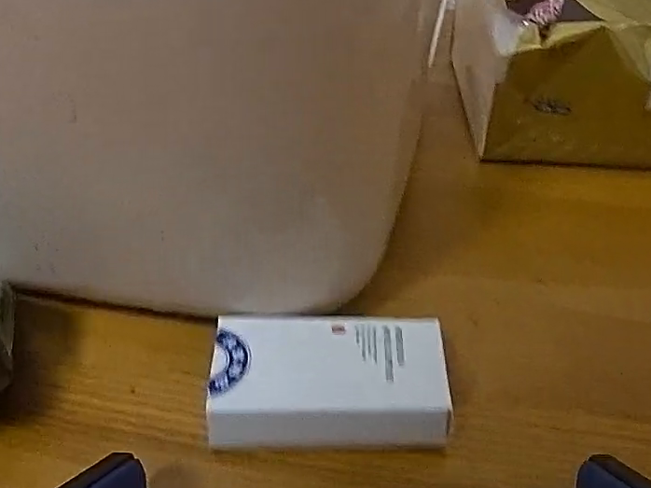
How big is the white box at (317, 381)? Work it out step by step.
Real size ~ 5.8 cm
Endpoints: (208, 382), (447, 381)
Apparent size = sqrt((447 - 208)**2 + (382 - 381)**2) = 239 px
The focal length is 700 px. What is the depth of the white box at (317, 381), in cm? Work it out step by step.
Distance = focal length * real size / apparent size = 700 * 5.8 / 239 = 17.0 cm
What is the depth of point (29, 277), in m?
0.19
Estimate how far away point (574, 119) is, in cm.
24.8
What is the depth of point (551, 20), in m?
0.23
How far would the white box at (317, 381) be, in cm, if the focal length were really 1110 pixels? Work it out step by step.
Distance = focal length * real size / apparent size = 1110 * 5.8 / 239 = 26.9 cm
